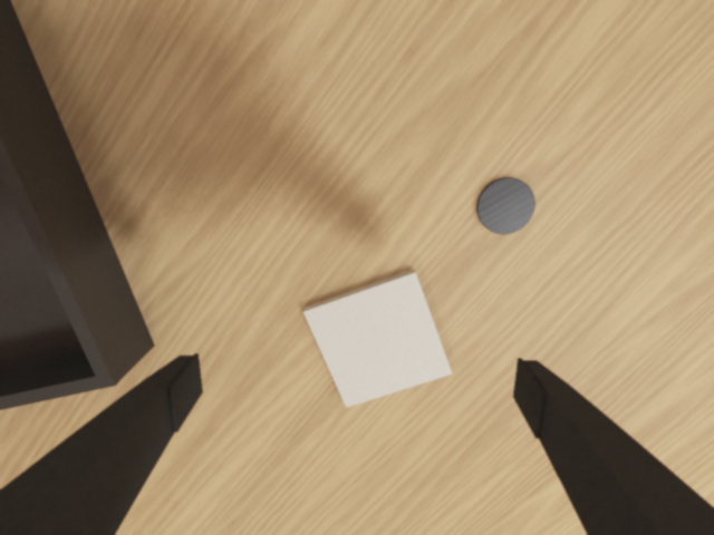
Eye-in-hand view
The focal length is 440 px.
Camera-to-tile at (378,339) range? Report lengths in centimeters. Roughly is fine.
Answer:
around 18 cm
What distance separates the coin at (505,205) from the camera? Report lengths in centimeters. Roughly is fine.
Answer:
around 17 cm
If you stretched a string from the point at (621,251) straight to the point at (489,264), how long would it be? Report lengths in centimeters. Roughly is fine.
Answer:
around 5 cm
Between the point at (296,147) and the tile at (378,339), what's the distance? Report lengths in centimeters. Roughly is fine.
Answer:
around 8 cm
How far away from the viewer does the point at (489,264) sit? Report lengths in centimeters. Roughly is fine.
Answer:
around 17 cm
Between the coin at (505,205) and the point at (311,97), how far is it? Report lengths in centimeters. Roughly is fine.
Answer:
around 8 cm
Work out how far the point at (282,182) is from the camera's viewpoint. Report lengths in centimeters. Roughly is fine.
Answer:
around 17 cm
